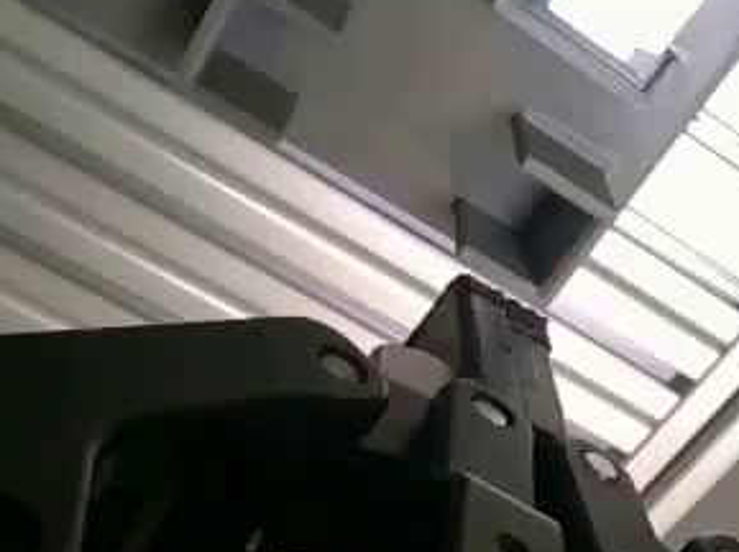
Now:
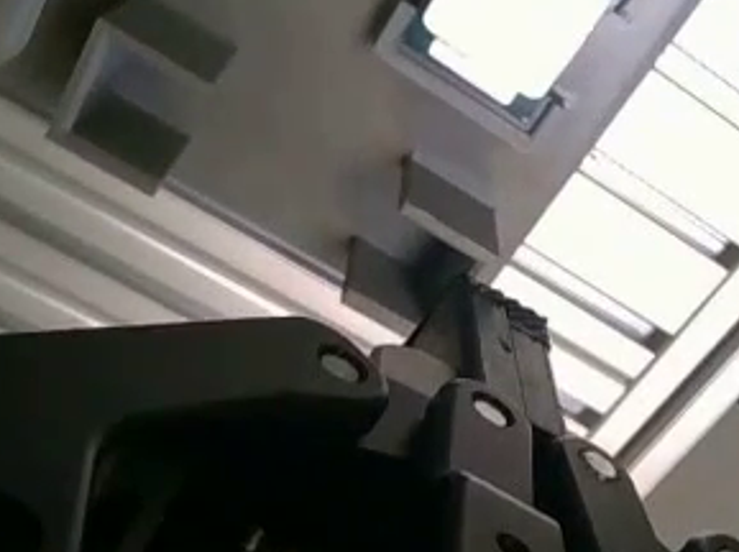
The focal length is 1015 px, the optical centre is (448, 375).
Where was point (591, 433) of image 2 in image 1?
[679, 402]
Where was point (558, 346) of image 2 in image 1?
[655, 311]
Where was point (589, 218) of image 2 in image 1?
[693, 180]
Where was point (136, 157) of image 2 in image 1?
[257, 110]
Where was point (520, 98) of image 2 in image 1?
[639, 54]
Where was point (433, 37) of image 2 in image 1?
out of view
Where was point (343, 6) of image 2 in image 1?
out of view
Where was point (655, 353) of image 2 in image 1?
out of view
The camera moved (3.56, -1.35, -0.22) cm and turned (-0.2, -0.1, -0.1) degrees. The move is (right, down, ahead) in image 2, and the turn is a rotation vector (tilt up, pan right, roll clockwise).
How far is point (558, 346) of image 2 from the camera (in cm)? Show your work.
Match in image 1: (655, 311)
Lens distortion: small
With the camera's turn undone = (655, 311) rotated by (0.2, 0.1, 0.1) degrees = (657, 308)
Parallax in x = 657 - 558 = 99 px
Pixels from centre = 657 - 448 = 209 px
Depth = (focal length · move right - pixels from centre · move ahead) / parallax = (1015 · 3.56 - 209 · (-0.22)) / 99 = (3613.4 - (-45.98)) / 99 = 3659.38 / 99 = 37.0 cm
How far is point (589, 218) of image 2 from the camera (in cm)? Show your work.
Match in image 1: (693, 180)
Lens distortion: small
With the camera's turn undone = (693, 180) rotated by (0.2, 0.1, 0.1) degrees = (695, 177)
Parallax in x = 695 - 589 = 106 px
Pixels from centre = 695 - 448 = 247 px
Depth = (focal length · move right - pixels from centre · move ahead) / parallax = (1015 · 3.56 - 247 · (-0.22)) / 106 = (3613.4 - (-54.34)) / 106 = 3667.74 / 106 = 34.6 cm
